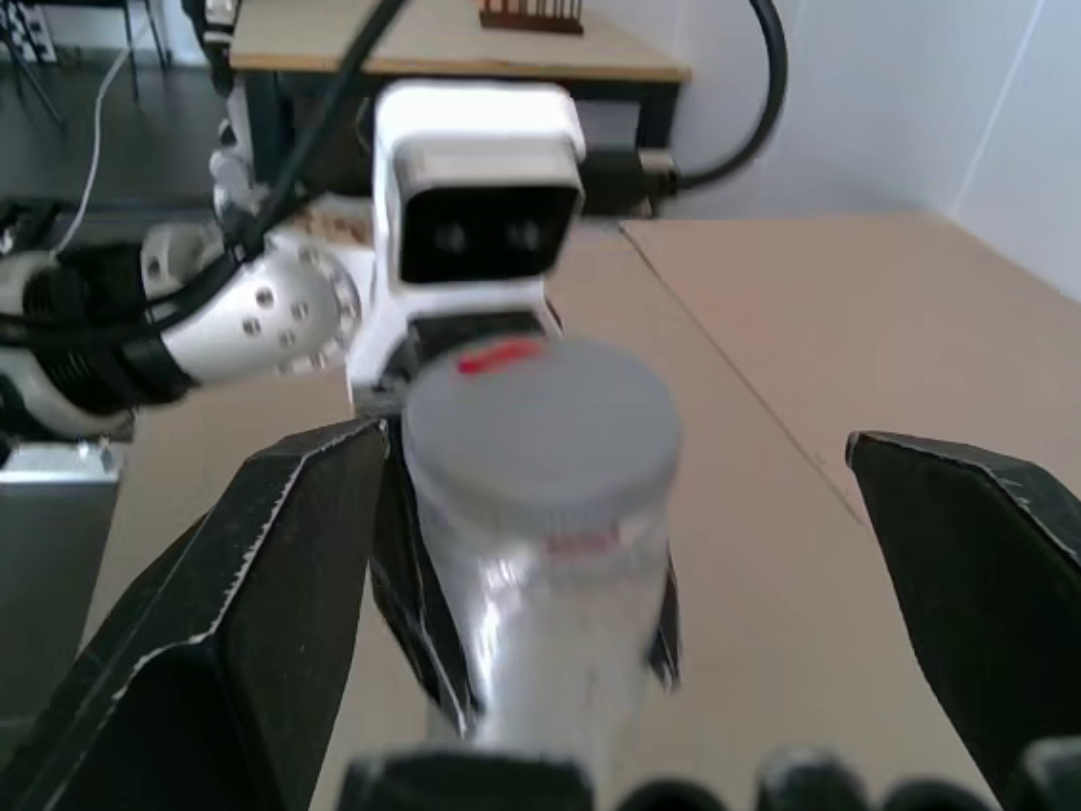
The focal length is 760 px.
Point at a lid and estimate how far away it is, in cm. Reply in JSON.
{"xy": [534, 435], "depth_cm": 12.7}
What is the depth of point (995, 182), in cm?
75.4
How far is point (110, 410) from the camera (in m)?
0.270
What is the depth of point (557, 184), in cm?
16.8
